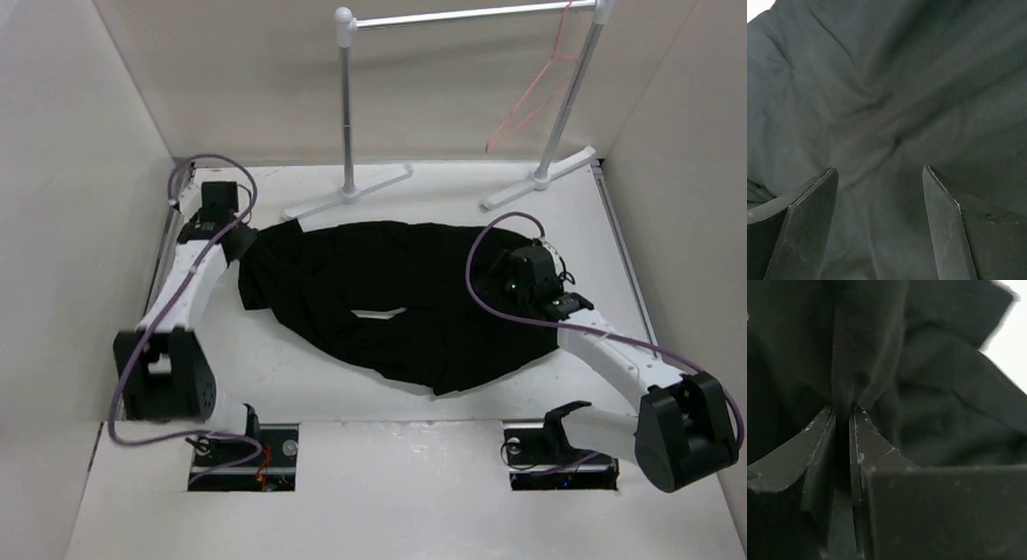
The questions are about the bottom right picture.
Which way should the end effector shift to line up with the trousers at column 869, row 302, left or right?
right
